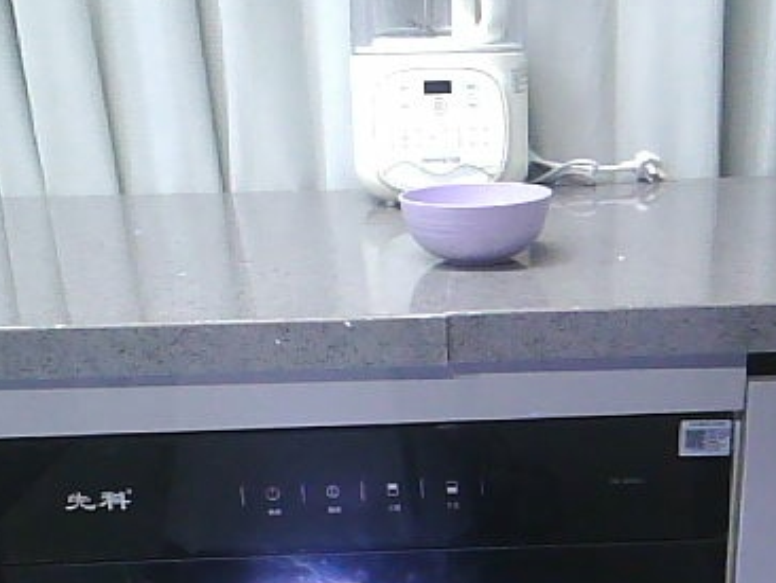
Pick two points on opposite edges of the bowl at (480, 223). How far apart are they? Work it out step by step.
Real size ≈ 11.8 cm
Opposite edges: (406, 223), (543, 223)
Apparent size = 543 - 406 = 137 px
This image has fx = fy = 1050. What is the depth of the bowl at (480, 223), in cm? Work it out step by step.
Depth = focal length · real size / apparent size = 1050 · 11.8 / 137 = 90.4 cm
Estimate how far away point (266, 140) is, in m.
1.349
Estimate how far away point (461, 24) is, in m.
1.188
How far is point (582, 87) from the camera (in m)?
1.341
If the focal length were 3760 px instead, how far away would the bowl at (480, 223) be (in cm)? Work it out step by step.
Depth = focal length · real size / apparent size = 3760 · 11.8 / 137 = 323.9 cm
